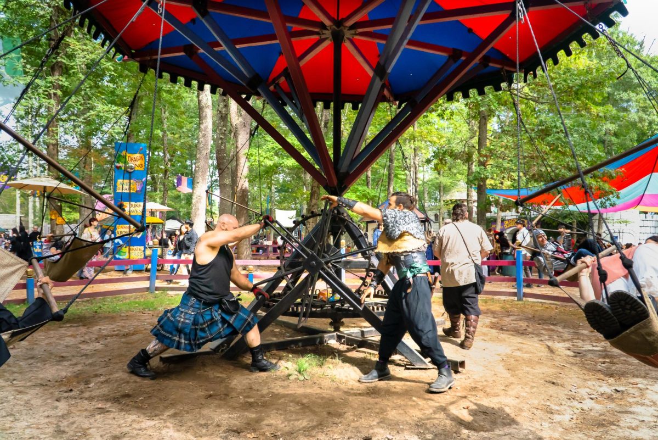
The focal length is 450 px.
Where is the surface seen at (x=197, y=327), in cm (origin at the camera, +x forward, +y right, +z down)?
(434, -127, 104)

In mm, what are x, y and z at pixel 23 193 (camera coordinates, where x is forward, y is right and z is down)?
(27000, -18429, -1620)

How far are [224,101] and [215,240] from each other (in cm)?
912

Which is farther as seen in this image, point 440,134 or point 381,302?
point 440,134

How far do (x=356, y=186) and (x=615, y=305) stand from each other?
1811 cm

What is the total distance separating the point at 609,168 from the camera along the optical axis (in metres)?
11.9

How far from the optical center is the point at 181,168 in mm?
35969

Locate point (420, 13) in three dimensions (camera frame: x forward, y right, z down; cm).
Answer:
(395, 81, -182)

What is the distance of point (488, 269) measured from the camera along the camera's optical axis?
14211 millimetres

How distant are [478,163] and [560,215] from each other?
5.55 m

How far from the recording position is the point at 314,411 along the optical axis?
360cm

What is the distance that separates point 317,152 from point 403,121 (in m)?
1.05

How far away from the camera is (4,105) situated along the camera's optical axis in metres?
19.7

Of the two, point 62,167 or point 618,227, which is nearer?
point 62,167

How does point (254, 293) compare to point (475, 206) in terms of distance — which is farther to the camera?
point (475, 206)

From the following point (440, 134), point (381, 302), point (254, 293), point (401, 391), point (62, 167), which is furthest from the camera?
point (440, 134)

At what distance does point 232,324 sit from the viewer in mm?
4496

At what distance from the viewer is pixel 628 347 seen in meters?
2.68

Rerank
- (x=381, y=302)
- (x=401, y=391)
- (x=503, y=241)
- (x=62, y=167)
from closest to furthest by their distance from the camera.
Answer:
(x=62, y=167) < (x=401, y=391) < (x=381, y=302) < (x=503, y=241)

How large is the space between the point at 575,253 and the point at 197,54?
5408mm

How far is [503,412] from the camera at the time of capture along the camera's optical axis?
3.65 metres

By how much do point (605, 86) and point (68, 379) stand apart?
541 inches

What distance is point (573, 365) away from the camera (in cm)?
509
